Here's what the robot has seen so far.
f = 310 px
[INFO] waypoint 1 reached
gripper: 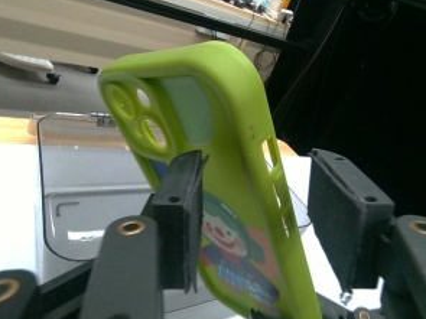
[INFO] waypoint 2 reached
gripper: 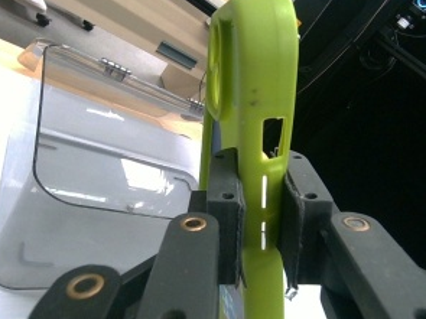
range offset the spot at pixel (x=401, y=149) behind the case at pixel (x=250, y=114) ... 1.125 m
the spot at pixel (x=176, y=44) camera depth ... 1.492 m
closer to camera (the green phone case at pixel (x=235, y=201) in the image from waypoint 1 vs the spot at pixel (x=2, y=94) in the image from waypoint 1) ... the green phone case at pixel (x=235, y=201) in the image from waypoint 1
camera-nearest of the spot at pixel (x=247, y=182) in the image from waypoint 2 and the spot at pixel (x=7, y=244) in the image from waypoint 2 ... the spot at pixel (x=247, y=182) in the image from waypoint 2
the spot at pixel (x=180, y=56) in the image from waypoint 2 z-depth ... 1.548 m
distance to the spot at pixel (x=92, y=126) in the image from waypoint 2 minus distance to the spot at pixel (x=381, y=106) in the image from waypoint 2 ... -0.974 m
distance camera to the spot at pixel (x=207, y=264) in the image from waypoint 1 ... 0.169 m
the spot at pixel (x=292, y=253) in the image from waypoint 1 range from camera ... 0.117 m
